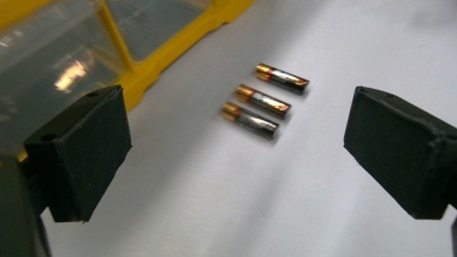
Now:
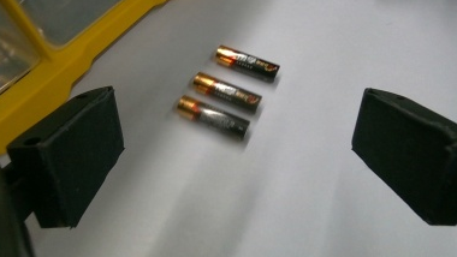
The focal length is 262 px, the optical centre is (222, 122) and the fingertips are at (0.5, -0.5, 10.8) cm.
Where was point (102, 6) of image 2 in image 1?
[170, 31]
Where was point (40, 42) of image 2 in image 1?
[127, 58]
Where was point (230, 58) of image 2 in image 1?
[267, 73]
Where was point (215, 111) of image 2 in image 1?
[250, 115]
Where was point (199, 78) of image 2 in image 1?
[240, 89]
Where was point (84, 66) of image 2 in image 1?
[154, 77]
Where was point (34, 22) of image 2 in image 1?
[123, 44]
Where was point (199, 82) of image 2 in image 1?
[240, 91]
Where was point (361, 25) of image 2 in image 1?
[391, 47]
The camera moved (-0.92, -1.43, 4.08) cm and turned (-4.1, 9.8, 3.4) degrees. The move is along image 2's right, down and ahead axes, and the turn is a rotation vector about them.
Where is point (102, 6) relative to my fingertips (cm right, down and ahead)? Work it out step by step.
Same point in image 1: (170, 31)
Lens distortion: small
Without the rotation = (170, 31) rotated by (4.1, -9.8, -3.4) degrees = (113, 9)
Parallax in x = 113 - 102 = 11 px
Pixels from centre = 113 - 222 = -109 px
Depth = (focal length * move right - pixels from centre * move ahead) / parallax = (262 * (-0.92) - (-109) * 4.08) / 11 = (-241.04 - (-444.72)) / 11 = 203.68 / 11 = 18.5 cm
Right of the camera = (x - centre x) * depth / focal length = (102 - 222) * 18.5 / 262 = -8.5 cm
Down from the camera = (y - centre y) * depth / focal length = (6 - 122) * 18.5 / 262 = -8.2 cm
Offset = (right, down, depth) - fingertips = (-8.5, -8.2, 18.5) - (0.5, -0.5, 10.8) = (-9.0, -7.7, 7.7) cm
Is that point where the fingertips would close? no
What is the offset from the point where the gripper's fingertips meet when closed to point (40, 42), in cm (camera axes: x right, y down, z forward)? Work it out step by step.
Same point in image 1: (127, 58)
Lens distortion: small
Without the rotation = (127, 58) rotated by (4.1, -9.8, -3.4) degrees = (65, 39)
Parallax in x = 65 - 40 = 25 px
Pixels from centre = 65 - 222 = -157 px
Depth = (focal length * move right - pixels from centre * move ahead) / parallax = (262 * (-0.92) - (-157) * 4.08) / 25 = (-241.04 - (-640.56)) / 25 = 399.52 / 25 = 16.0 cm
Right of the camera: about -11.3 cm
Down from the camera: about -4.9 cm
Offset = (right, down, depth) - fingertips = (-11.3, -4.9, 16.0) - (0.5, -0.5, 10.8) = (-11.8, -4.4, 5.2) cm
Is that point where the fingertips would close? no
